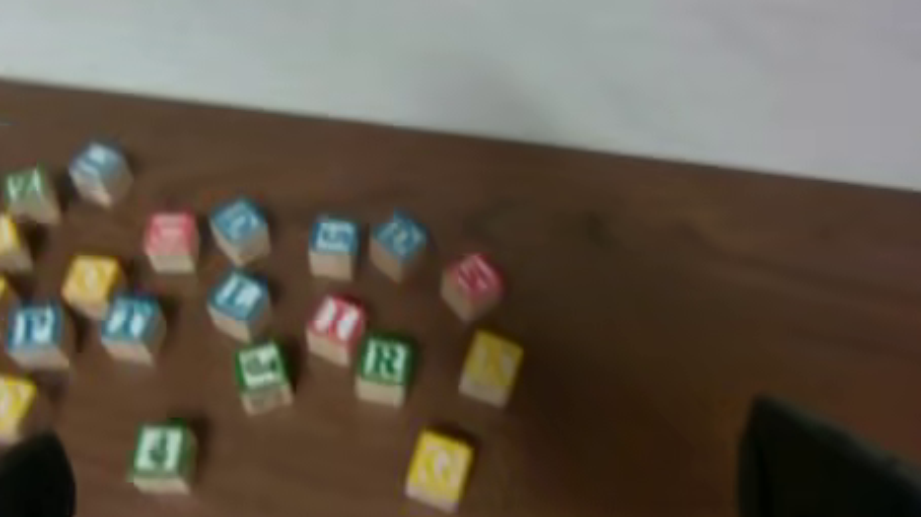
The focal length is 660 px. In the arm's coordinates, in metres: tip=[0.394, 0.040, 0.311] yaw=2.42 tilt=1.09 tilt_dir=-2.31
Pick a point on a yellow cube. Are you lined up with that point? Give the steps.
Yellow cube: at (445, 455)
Going straight down, the gripper lands: below the image
Error right in the image ≈ 0.043 m
Error up in the image ≈ 0.101 m
Image right, in the arm's axes = (cos(yaw), sin(yaw)) = (cos(2.42), sin(2.42)) = (-0.751, 0.661)
Image up, in the arm's axes = (-sin(yaw), cos(yaw)) = (-0.661, -0.751)
Move = error right * image right + error up * image up = 0.043 * (-0.751, 0.661) + 0.101 * (-0.661, -0.751) = (-0.099, -0.047) m
Target = tip + move = (0.394, 0.040) + (-0.099, -0.047) = (0.295, -0.007) m
Distance to move = sqrt((-0.099)^2 + (-0.047)^2) = 0.110 m
Lined up (within 0.02 m)? 0.110 >= 0.02, so no
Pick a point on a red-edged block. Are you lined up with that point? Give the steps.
Red-edged block: at (337, 325)
Going straight down, the gripper lands: below the image
Error right in the image ≈ -0.024 m
Error up in the image ≈ 0.182 m
Image right, in the arm's axes = (cos(yaw), sin(yaw)) = (cos(2.42), sin(2.42)) = (-0.751, 0.661)
Image up, in the arm's axes = (-sin(yaw), cos(yaw)) = (-0.661, -0.751)
Move = error right * image right + error up * image up = -0.024 * (-0.751, 0.661) + 0.182 * (-0.661, -0.751) = (-0.102, -0.153) m
Target = tip + move = (0.394, 0.040) + (-0.102, -0.153) = (0.292, -0.113) m
Distance to move = sqrt((-0.102)^2 + (-0.153)^2) = 0.184 m
Lined up (within 0.02 m)? 0.184 >= 0.02, so no
